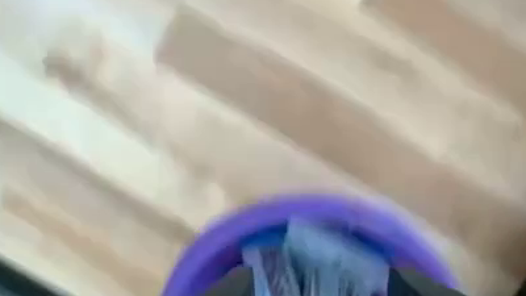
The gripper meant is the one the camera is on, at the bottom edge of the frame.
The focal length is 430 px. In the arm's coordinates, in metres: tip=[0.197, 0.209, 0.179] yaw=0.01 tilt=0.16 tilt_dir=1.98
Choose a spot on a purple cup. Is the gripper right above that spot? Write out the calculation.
Purple cup: pixel (305, 215)
Going straight down, the gripper lands at: (323, 213)
Gap right in the image ≈ -0.008 m
Gap up in the image ≈ -0.001 m
Image right, in the arm's axes = (cos(yaw), sin(yaw)) = (cos(0.01), sin(0.01)) = (1.000, 0.010)
Image up, in the arm's axes = (-sin(yaw), cos(yaw)) = (-0.010, 1.000)
Move = gap right × image right + gap up × image up = -0.008 × (1.000, 0.010) + (-0.001) × (-0.010, 1.000) = (-0.008, -0.001) m
Target = tip + move = (0.197, 0.209) + (-0.008, -0.001) = (0.189, 0.208) m
Distance to move = √((-0.008)² + (-0.001)²) = 0.008 m
Lined up (within 0.02 m)? 0.008 < 0.02, so yes
